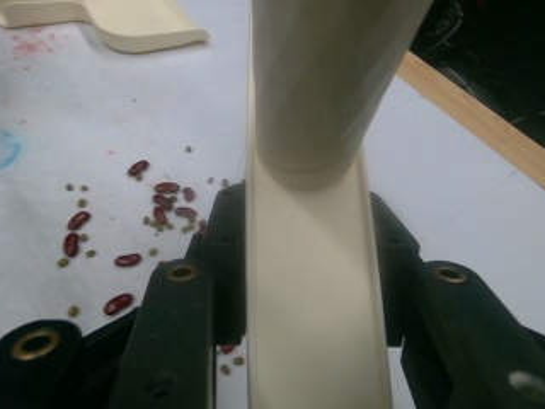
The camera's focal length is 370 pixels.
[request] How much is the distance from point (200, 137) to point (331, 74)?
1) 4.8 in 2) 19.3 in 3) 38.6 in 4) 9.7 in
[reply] 4) 9.7 in
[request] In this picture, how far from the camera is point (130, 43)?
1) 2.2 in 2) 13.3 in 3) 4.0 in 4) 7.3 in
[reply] 2) 13.3 in
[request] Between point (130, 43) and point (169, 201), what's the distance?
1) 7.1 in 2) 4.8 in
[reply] 1) 7.1 in
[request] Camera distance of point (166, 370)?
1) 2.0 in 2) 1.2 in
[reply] 1) 2.0 in
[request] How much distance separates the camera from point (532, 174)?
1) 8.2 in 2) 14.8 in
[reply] 2) 14.8 in
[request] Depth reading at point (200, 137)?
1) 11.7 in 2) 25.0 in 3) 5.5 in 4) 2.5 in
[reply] 1) 11.7 in
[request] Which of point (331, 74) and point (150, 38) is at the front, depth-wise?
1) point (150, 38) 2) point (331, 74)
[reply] 2) point (331, 74)
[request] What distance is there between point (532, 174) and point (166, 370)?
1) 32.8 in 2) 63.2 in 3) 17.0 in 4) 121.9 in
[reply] 3) 17.0 in
